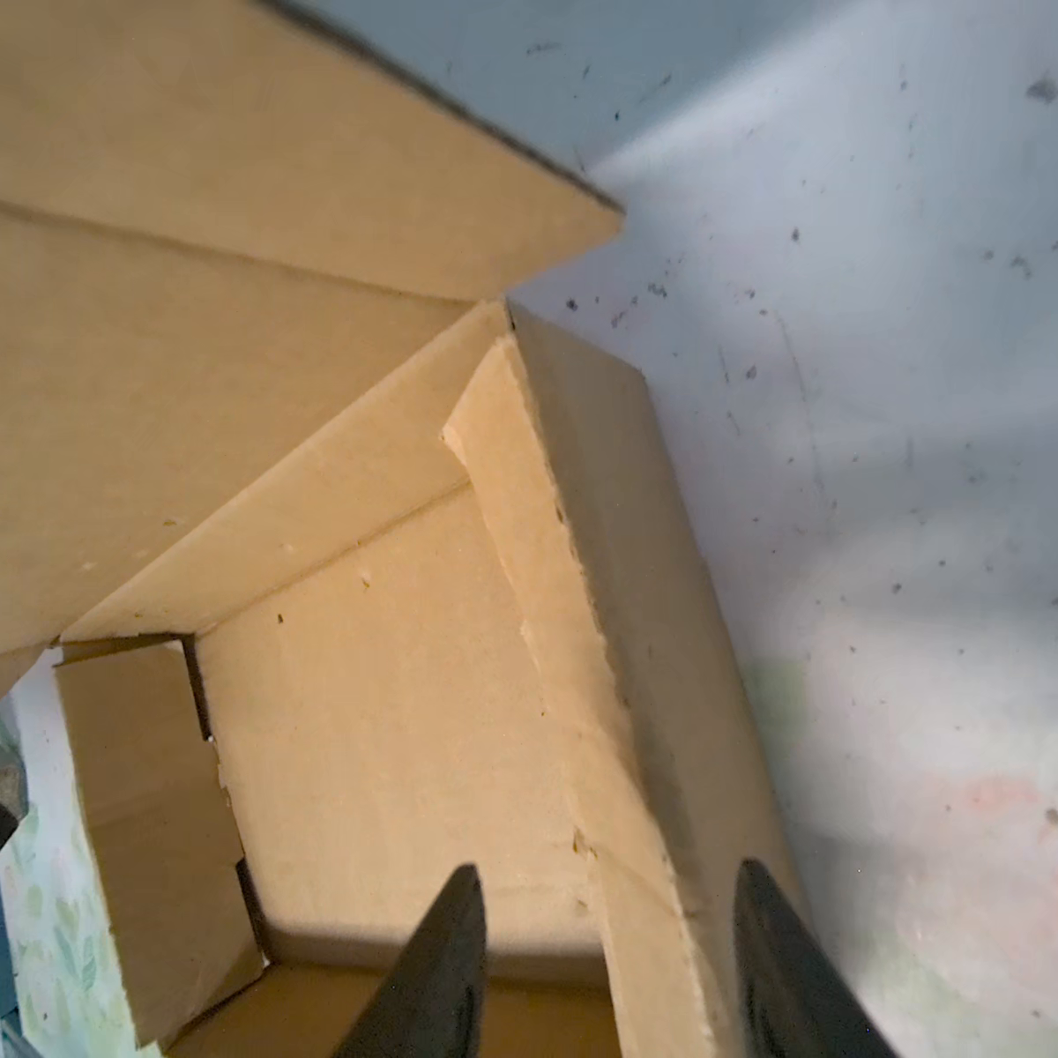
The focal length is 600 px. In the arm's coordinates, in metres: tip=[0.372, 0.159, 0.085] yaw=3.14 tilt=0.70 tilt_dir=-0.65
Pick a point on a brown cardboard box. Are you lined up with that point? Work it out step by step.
Brown cardboard box: pixel (141, 391)
Going straight down, the gripper lands at: (741, 750)
Error right in the image ≈ -0.038 m
Error up in the image ≈ 0.071 m
Image right, in the arm's axes = (cos(yaw), sin(yaw)) = (cos(3.14), sin(3.14)) = (-1.000, 0.002)
Image up, in the arm's axes = (-sin(yaw), cos(yaw)) = (-0.002, -1.000)
Move = error right × image right + error up × image up = -0.038 × (-1.000, 0.002) + 0.071 × (-0.002, -1.000) = (0.038, -0.071) m
Goal = tip + move = (0.372, 0.159) + (0.038, -0.071) = (0.410, 0.088) m
Length of the move = √(0.038² + (-0.071)²) = 0.081 m
Lined up (within 0.02 m)? 0.081 ≥ 0.02, so no
